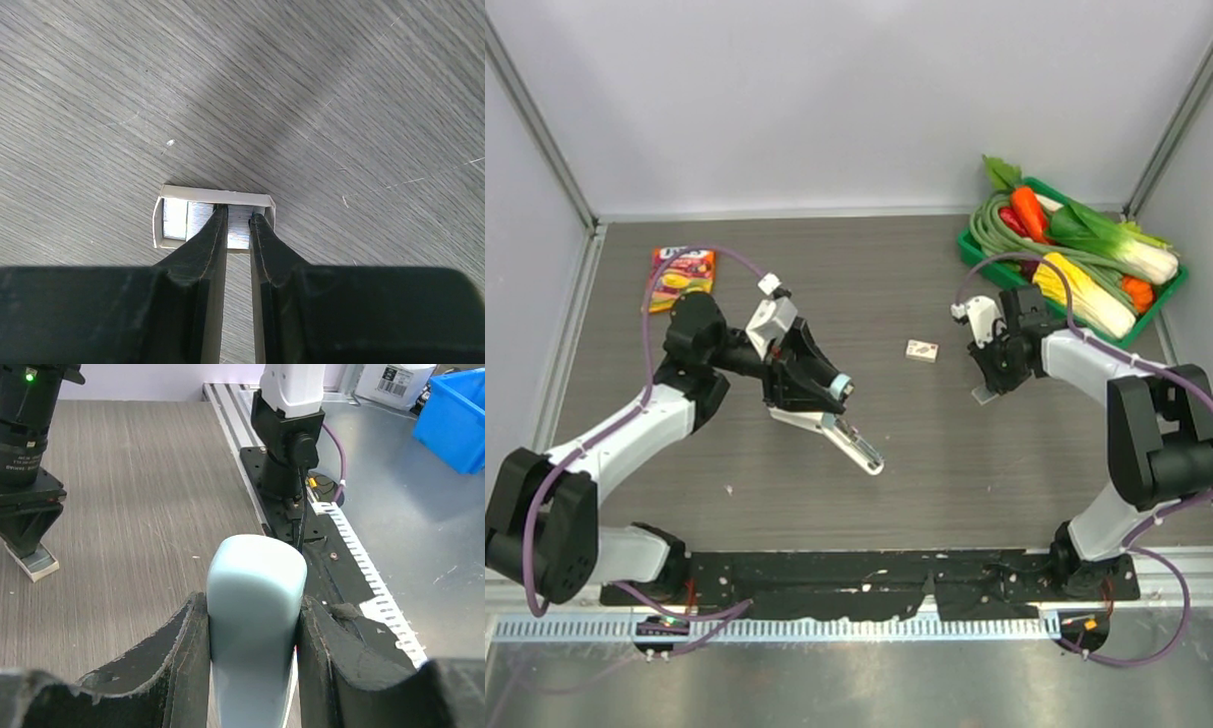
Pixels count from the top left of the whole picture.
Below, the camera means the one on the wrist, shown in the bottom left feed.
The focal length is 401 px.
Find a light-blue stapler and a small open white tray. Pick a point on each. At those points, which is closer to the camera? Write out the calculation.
Light-blue stapler: pixel (255, 643), depth ≈ 12.6 cm
Small open white tray: pixel (36, 564), depth ≈ 41.6 cm
Compare the depths: 12.6 < 41.6
Closer: light-blue stapler
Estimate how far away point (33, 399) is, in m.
0.30
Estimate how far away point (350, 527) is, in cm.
56.3
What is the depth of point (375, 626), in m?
0.46
